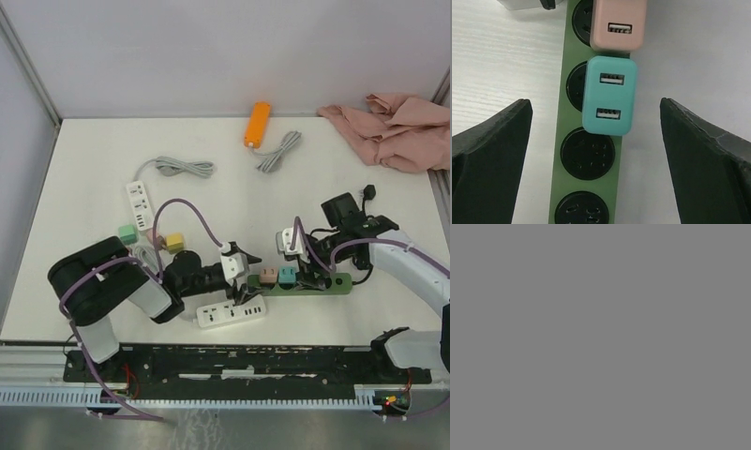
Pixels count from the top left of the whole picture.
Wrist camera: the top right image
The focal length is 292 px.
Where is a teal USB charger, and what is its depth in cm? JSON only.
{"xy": [610, 93], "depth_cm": 14.8}
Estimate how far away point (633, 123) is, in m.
0.226
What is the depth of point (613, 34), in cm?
14.8
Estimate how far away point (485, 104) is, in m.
0.222
